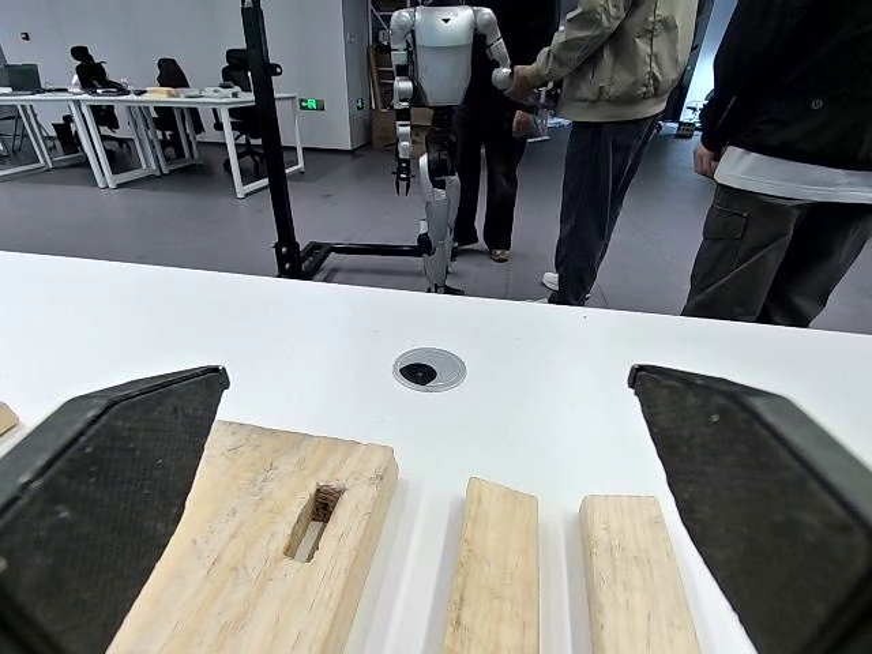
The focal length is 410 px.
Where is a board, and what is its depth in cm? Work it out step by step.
Location: (495, 592)
Edges: (457, 566), (537, 566)
Size in the image = 537 - 457 = 80 px
True size ≈ 3.5 cm
Depth = focal length · true size / size in the image = 410 · 3.5 / 80 = 17.9 cm
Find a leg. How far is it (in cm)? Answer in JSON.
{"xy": [750, 228], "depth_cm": 94.5}
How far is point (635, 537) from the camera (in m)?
0.19
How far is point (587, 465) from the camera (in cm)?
25.3
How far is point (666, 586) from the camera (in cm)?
17.1
